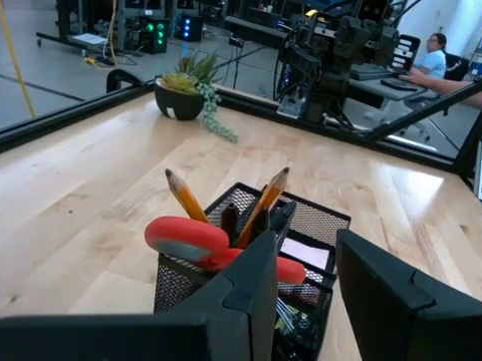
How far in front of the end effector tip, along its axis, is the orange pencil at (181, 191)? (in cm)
Around 4.5 centimeters
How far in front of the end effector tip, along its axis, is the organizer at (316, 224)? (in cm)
Around 21.9 centimeters
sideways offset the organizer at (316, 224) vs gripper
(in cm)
Right: 3.5 centimeters
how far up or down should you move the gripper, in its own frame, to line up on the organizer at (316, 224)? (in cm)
Down: 10.5 centimeters
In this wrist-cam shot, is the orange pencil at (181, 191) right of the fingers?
No
